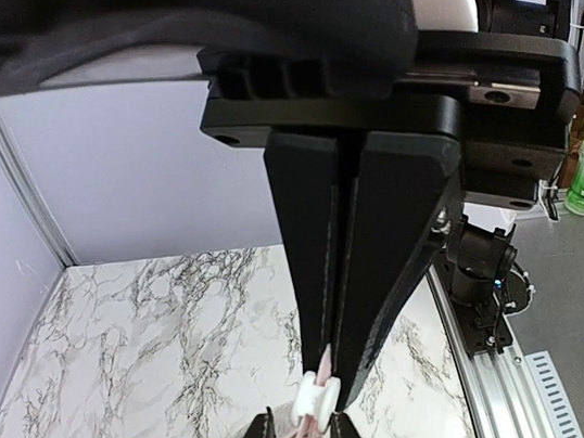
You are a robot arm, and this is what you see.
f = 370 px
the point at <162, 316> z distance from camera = 0.547 m.
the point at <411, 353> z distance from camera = 0.434 m.
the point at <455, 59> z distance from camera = 0.071 m.
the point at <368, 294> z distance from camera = 0.084 m.
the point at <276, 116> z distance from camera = 0.091 m.
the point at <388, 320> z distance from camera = 0.094 m.
